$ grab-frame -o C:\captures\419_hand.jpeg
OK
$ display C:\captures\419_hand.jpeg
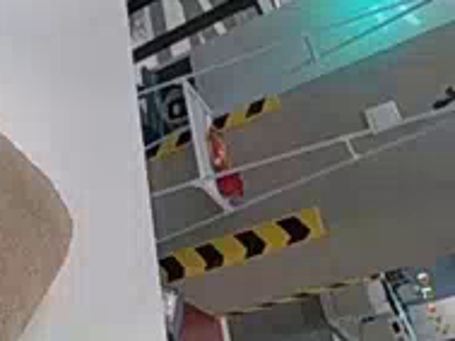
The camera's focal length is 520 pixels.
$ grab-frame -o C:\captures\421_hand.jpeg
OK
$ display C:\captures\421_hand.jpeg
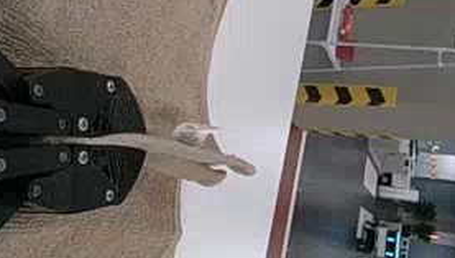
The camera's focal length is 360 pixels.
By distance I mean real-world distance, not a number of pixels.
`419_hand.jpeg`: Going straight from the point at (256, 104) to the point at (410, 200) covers 0.82 meters.
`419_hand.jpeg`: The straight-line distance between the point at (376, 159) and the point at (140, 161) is 1.72 meters.
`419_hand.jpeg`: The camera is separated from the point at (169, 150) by 2.59 meters.
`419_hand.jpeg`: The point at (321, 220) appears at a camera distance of 2.18 meters.
